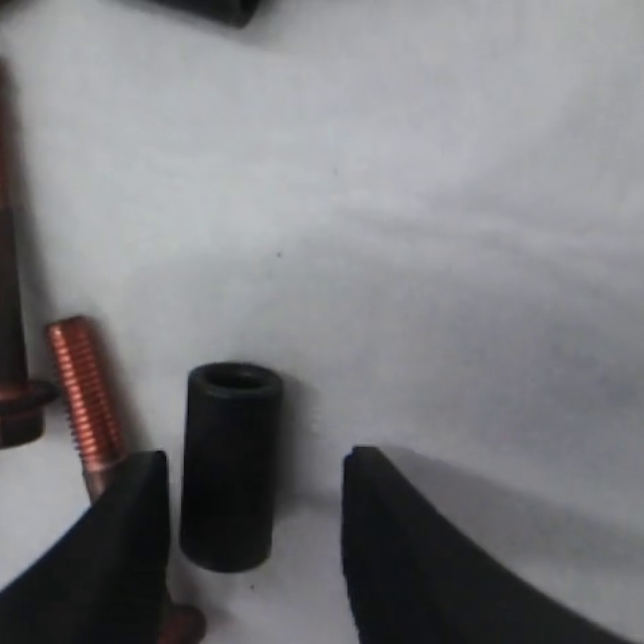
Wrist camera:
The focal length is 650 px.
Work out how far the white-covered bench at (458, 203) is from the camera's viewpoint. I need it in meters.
around 0.108 meters
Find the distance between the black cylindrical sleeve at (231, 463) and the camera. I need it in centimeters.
around 10.8 centimeters
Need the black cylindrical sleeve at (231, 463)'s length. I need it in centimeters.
around 3.6 centimeters
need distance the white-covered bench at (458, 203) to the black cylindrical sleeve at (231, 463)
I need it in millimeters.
around 57 millimeters
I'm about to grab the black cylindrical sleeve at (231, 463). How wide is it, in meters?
around 0.016 meters
